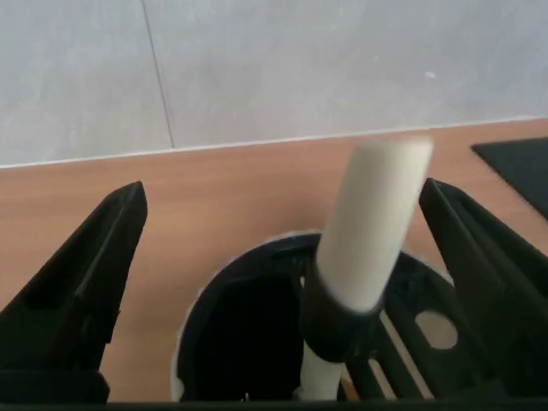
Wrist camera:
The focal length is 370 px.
The actual distance between the point at (x=514, y=102) and the point at (x=85, y=82) is close to 74.8 centimetres.
Looking at the point at (x=538, y=233) and the point at (x=413, y=117), the camera sits closer to the point at (x=538, y=233).
The range from the camera to the point at (x=85, y=82) is 54.2 centimetres.
